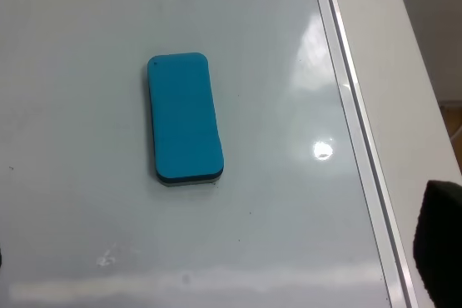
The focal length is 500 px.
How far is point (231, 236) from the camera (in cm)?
37.4
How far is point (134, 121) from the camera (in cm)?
42.4
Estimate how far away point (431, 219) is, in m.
0.111
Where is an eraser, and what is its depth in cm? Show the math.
Location: (185, 117)
Edge pixels: (151, 121), (215, 116)
Size in pixels = √((215 - 151)² + (121 - 116)²) = 64 px
Physical size ≈ 5.5 cm
Distance = focal length · physical size / size in pixels = 500 · 5.5 / 64 = 43.0 cm
